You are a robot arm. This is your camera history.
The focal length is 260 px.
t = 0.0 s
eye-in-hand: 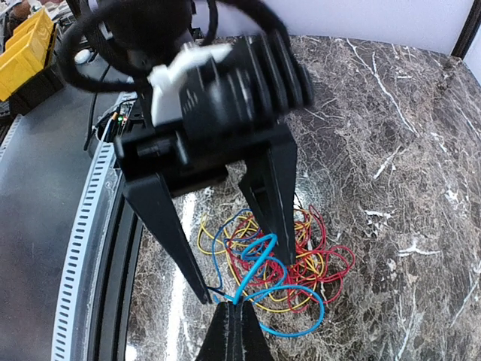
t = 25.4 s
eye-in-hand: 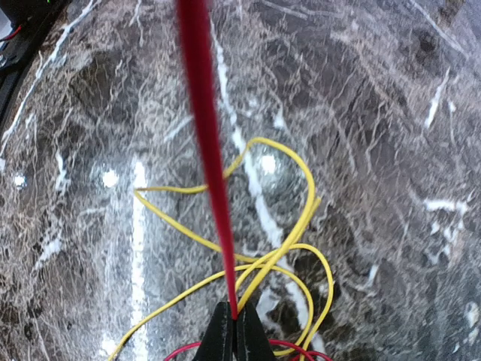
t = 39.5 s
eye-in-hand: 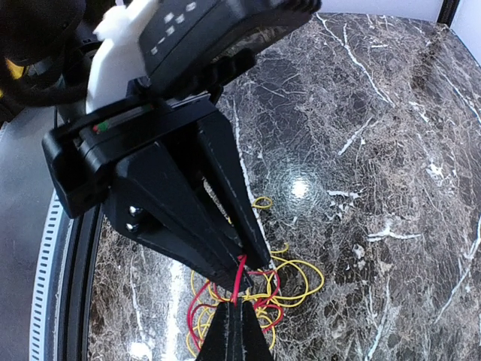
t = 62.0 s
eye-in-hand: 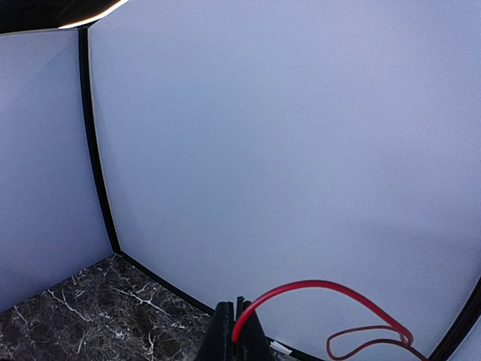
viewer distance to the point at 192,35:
50 cm.
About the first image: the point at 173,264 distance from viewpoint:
31 cm.
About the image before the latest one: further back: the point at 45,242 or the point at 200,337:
The point at 45,242.
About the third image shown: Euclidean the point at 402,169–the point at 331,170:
10 cm.
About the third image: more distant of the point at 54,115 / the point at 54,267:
The point at 54,115.
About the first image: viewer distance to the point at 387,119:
37 cm.
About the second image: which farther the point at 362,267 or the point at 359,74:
The point at 359,74.
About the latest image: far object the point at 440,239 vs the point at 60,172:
The point at 60,172.
